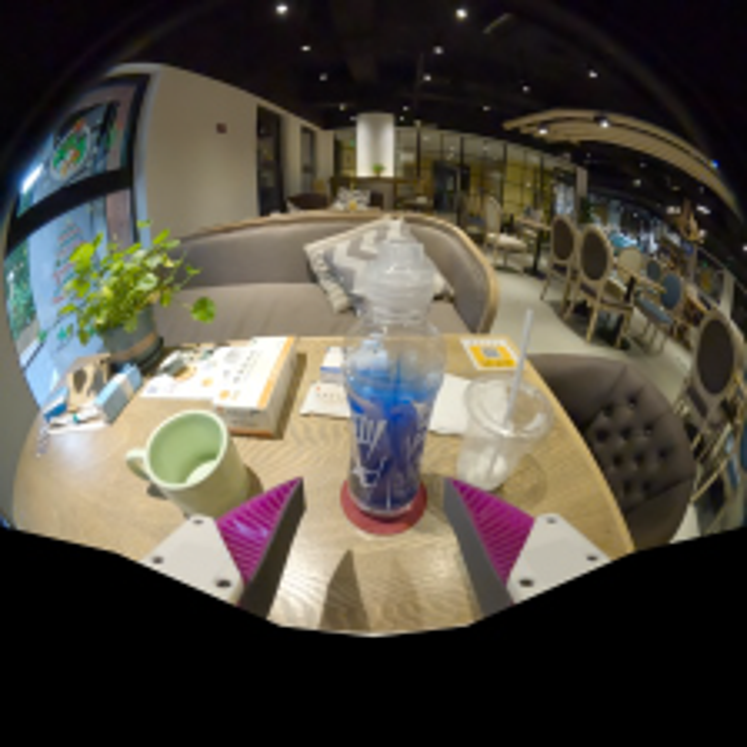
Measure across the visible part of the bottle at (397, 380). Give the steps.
Physical size ~ 5.5 cm
Opposite edges: (345, 380), (441, 380)
Size in the image = 441 - 345 = 96 px
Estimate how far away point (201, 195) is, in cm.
174.5
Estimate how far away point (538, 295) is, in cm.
288.4
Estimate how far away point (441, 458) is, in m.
0.328
